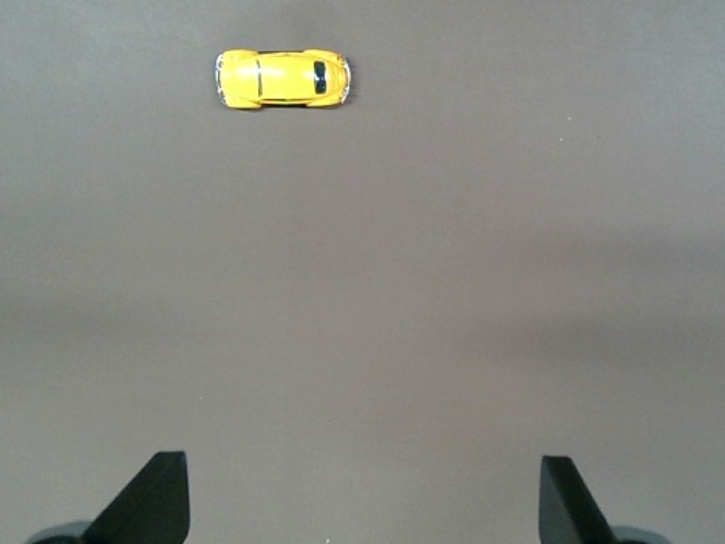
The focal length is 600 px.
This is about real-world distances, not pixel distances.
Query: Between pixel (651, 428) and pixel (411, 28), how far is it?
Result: 45.1 cm.
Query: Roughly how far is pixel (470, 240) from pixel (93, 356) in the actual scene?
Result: 37.9 cm.
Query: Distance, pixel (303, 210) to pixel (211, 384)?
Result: 19.7 cm.
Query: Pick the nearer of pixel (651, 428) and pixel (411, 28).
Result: Pixel (411, 28).
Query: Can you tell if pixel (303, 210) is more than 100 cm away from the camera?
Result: No.
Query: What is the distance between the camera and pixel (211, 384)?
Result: 60.1 cm.
